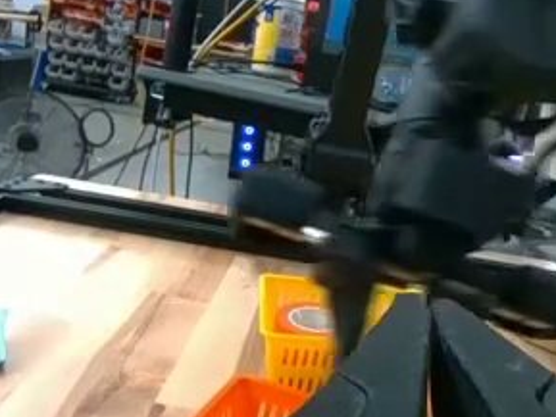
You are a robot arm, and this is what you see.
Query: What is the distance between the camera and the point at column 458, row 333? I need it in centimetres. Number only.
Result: 8.7
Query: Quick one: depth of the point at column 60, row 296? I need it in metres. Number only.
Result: 0.582
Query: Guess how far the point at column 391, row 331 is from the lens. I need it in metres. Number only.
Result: 0.089
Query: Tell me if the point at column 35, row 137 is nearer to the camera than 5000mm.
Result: Yes
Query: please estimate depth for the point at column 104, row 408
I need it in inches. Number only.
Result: 17.0
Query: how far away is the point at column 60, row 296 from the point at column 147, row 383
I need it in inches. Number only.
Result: 6.3
